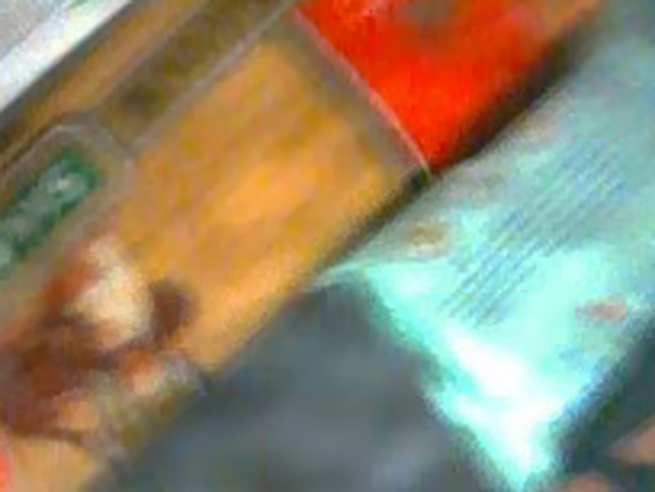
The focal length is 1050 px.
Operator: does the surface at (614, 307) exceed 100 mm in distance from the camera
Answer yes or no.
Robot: yes
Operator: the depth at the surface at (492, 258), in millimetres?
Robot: It's 271 mm away.
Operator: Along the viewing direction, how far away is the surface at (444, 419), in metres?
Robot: It's 0.308 m away.
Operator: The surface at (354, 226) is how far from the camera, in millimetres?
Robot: Close to 272 mm.
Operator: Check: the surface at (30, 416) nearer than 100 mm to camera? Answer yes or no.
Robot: no
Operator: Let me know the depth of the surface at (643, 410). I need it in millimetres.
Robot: It's about 306 mm away.
